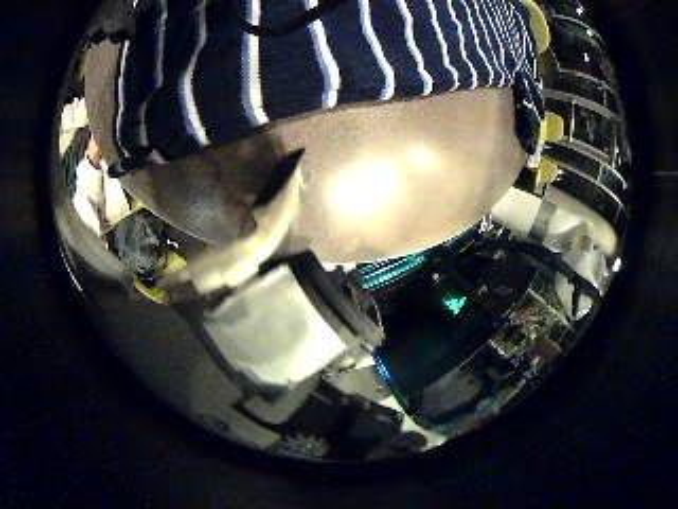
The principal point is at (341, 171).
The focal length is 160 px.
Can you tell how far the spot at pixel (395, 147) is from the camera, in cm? 9.3 cm
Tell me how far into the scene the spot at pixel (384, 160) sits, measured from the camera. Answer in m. 0.094 m
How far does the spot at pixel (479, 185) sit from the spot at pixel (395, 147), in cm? 13.3 cm
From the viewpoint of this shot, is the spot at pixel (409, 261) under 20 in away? yes
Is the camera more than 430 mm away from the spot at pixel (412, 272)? no
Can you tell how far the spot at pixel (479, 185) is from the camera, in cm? 14.1 cm
